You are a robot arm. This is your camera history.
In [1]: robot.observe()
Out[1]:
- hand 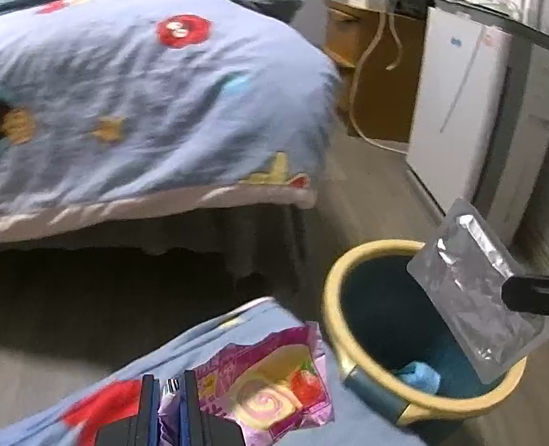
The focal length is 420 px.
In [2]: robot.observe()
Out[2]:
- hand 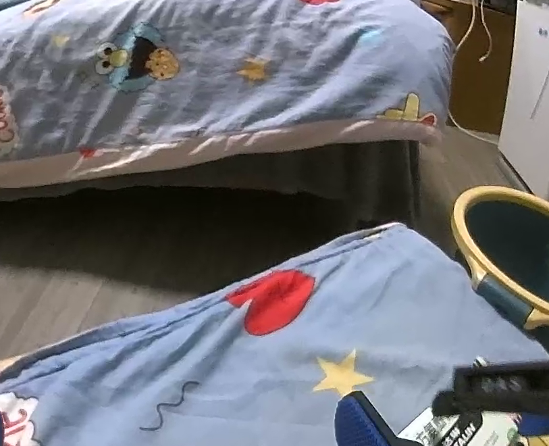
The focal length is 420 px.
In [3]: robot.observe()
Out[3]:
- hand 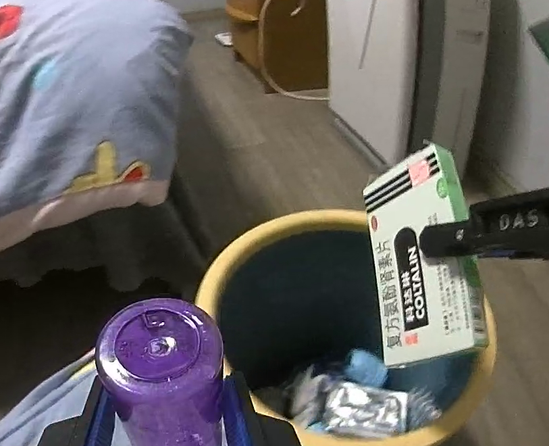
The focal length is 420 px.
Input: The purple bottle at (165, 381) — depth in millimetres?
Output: 87
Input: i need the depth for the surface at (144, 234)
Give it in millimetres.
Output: 519
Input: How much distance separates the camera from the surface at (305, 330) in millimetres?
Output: 500
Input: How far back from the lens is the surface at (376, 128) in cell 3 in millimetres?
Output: 970
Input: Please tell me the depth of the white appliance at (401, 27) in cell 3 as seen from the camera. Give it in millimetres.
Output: 754
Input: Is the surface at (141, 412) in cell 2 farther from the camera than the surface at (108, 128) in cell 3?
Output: no
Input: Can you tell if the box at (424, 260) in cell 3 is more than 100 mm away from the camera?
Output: yes
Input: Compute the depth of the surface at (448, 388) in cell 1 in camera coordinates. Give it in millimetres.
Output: 565
